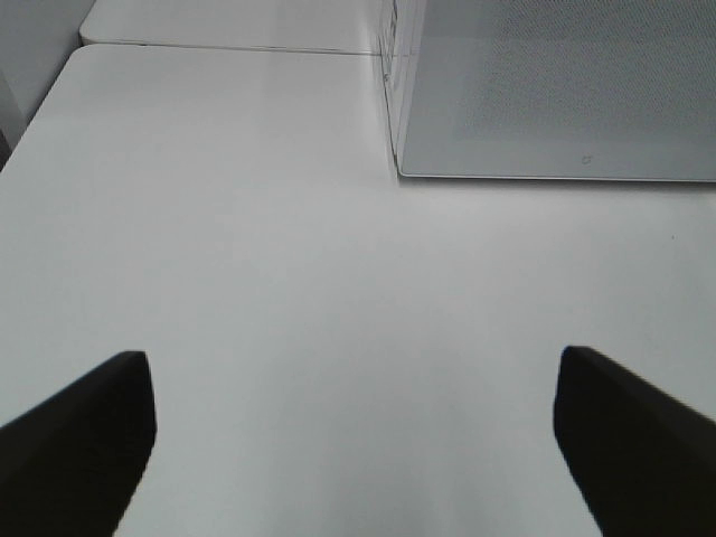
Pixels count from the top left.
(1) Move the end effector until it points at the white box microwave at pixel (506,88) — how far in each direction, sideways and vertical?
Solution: right by 12.8 cm and up by 3.0 cm
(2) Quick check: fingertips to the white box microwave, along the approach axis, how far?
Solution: 36.3 cm
